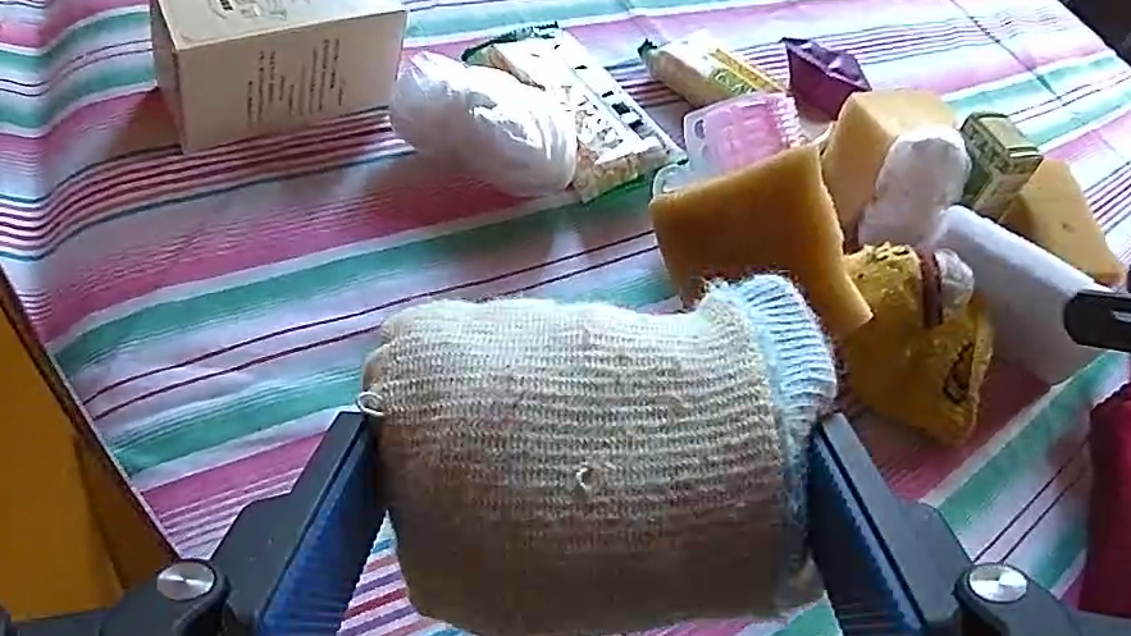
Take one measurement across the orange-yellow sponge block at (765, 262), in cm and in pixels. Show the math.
True span ~ 5.8 cm
Endpoints: (679, 292), (843, 236)
Apparent span = sqrt((843 - 679)**2 + (292 - 236)**2) = 173 px
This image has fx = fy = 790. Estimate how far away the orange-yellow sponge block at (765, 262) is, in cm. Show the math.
Distance = focal length * true span / apparent span = 790 * 5.8 / 173 = 26.5 cm
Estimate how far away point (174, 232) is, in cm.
25.4
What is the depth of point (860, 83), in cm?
37.1
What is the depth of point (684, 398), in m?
0.11
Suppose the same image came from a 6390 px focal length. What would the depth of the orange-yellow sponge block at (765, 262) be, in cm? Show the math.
Distance = focal length * true span / apparent span = 6390 * 5.8 / 173 = 214.2 cm
